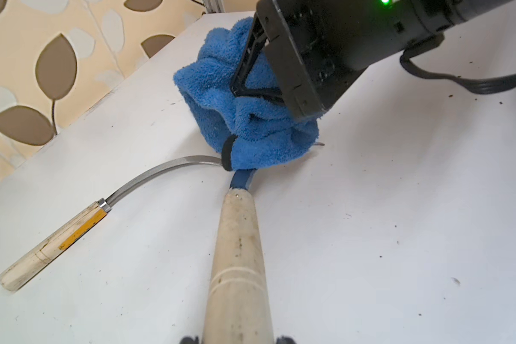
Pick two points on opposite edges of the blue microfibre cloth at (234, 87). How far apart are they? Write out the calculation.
Actual size ≈ 12.6 cm
Endpoints: (205, 41), (282, 163)
Size in the image = sqrt((282 - 205)^2 + (163 - 41)^2) = 144 px
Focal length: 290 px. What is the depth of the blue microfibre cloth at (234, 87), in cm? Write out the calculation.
Distance from the camera = focal length * actual size / size in the image = 290 * 12.6 / 144 = 25.4 cm
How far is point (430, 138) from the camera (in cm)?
28.3
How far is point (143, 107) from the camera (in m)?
0.523
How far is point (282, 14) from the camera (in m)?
0.163
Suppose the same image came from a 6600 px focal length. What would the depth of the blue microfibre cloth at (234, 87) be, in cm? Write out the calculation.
Distance from the camera = focal length * actual size / size in the image = 6600 * 12.6 / 144 = 577.5 cm
